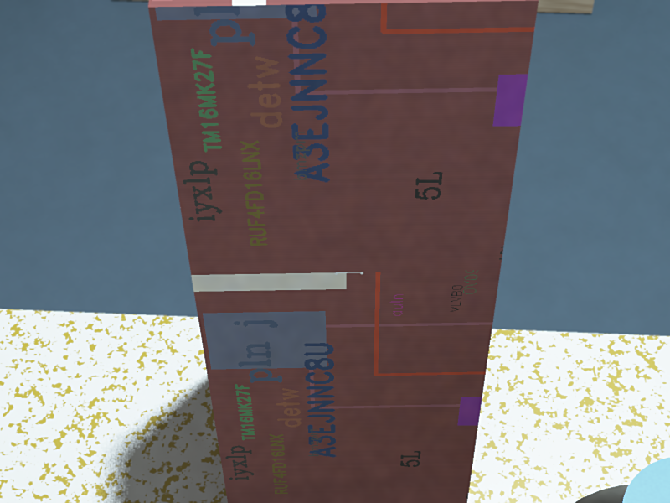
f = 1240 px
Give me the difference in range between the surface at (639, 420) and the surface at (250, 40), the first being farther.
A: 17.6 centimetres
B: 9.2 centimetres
A
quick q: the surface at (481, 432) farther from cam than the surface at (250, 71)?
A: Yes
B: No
A
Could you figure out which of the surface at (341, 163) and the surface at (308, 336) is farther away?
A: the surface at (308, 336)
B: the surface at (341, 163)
A
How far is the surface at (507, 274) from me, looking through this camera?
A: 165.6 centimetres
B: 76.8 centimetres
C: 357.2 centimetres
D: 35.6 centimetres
A
